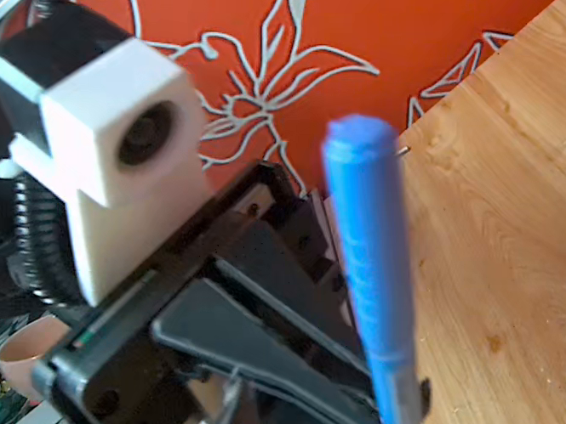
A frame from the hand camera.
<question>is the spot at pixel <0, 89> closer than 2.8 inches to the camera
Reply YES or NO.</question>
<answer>NO.</answer>
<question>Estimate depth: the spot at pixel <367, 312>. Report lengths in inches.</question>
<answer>The spot at pixel <367, 312> appears at a camera distance of 4.8 inches.</answer>
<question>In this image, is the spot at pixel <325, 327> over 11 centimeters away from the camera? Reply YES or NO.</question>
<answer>YES.</answer>
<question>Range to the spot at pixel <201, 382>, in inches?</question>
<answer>Along the camera's viewing axis, the spot at pixel <201, 382> is 8.0 inches out.</answer>
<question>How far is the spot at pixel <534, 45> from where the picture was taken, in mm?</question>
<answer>Looking through the camera, the spot at pixel <534, 45> is about 647 millimeters away.</answer>
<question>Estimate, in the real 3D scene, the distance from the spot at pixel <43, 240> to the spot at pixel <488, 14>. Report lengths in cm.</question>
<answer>The spot at pixel <488, 14> lies at a distance from the spot at pixel <43, 240> of about 67.8 centimeters.</answer>
